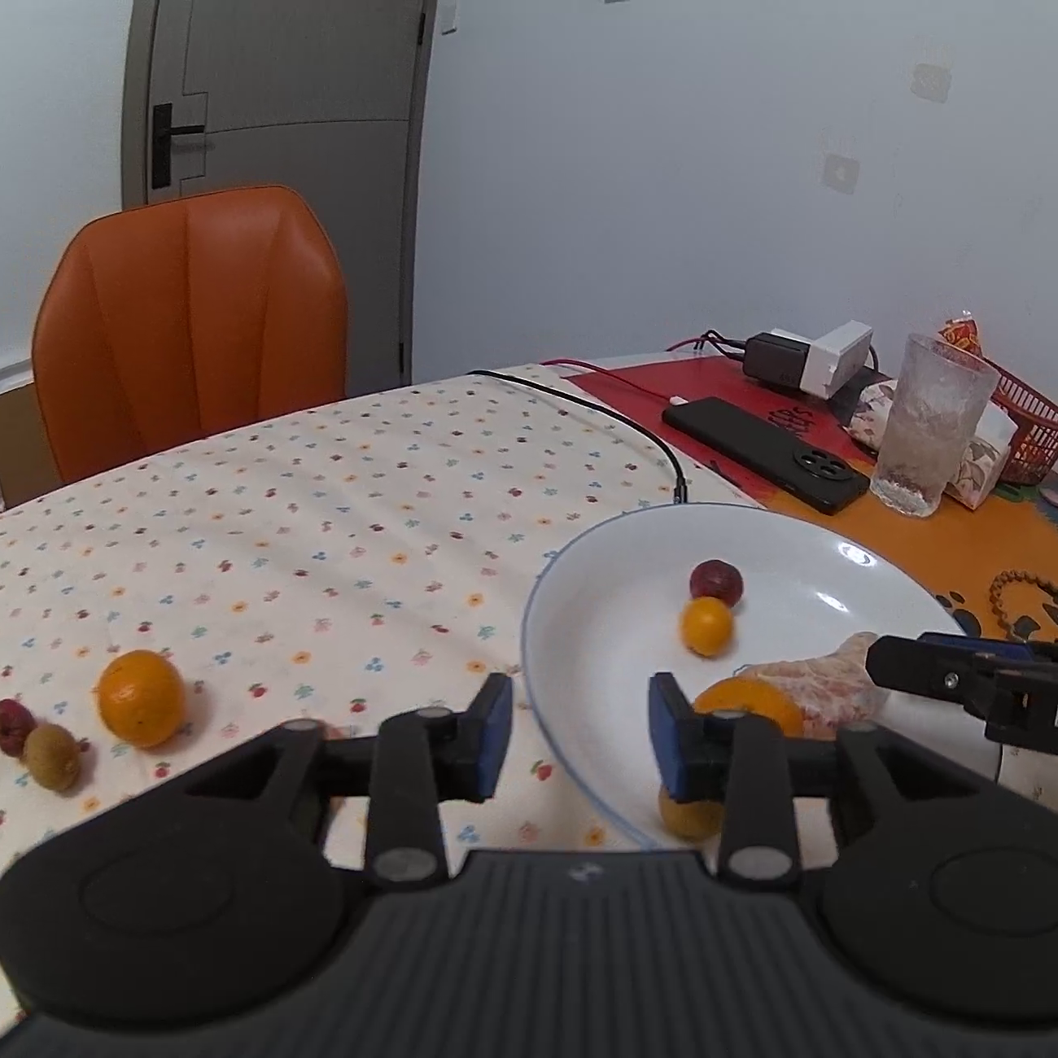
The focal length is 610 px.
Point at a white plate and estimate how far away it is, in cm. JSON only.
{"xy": [591, 595], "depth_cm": 26.4}
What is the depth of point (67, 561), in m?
0.262
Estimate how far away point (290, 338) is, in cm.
75.2
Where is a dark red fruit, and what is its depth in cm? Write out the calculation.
Pixel: (714, 582)
Opposite edges: (690, 575), (743, 588)
Apparent size = √((743 − 690)² + (588 − 575)²) = 55 px
True size ≈ 2.6 cm
Depth = focal length × true size / apparent size = 610 × 2.6 / 55 = 28.8 cm
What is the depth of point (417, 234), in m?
1.662
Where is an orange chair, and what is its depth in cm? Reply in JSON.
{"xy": [194, 325], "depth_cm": 71.4}
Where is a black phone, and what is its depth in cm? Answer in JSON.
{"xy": [761, 451], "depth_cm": 44.9}
